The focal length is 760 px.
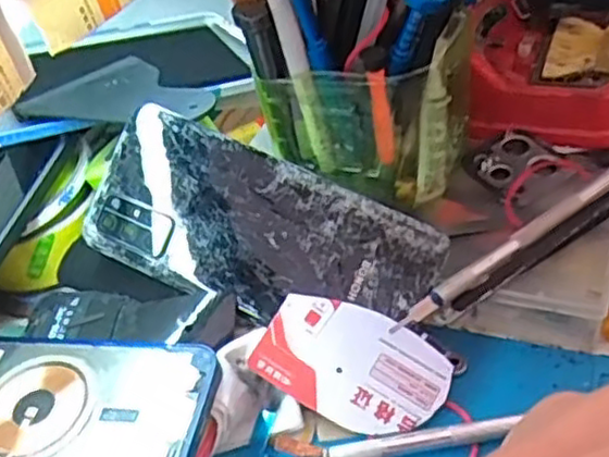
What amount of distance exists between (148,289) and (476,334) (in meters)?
0.15

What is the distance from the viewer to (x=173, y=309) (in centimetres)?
32.9

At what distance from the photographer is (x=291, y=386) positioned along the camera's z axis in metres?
0.31

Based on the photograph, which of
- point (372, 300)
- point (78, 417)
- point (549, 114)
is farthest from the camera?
point (549, 114)

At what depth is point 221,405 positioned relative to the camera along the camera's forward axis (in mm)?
293

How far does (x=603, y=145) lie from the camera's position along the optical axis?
0.38 m

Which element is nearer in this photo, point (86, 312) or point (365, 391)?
point (365, 391)

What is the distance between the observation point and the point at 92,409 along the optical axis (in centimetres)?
29.3

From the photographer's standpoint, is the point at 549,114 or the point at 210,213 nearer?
the point at 210,213

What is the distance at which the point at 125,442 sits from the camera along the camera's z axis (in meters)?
0.28

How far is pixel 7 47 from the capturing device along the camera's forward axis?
26.0 centimetres

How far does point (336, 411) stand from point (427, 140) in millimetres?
124

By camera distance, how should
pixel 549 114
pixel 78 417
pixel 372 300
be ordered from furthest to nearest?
pixel 549 114
pixel 372 300
pixel 78 417

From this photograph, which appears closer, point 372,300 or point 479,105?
point 372,300

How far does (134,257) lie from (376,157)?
4.65 inches

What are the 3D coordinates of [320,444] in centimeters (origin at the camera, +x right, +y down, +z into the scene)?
(0.6, 8.7, 30.5)

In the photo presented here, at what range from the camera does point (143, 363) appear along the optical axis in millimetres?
306

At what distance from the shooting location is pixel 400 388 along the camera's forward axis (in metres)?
0.31

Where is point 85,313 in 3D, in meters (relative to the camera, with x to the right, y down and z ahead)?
(-0.100, 0.039, 0.342)

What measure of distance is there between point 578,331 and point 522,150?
98 millimetres

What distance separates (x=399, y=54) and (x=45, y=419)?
0.666ft

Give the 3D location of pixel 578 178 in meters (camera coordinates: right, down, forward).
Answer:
(0.129, -0.023, 0.365)

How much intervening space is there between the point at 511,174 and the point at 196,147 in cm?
15.2
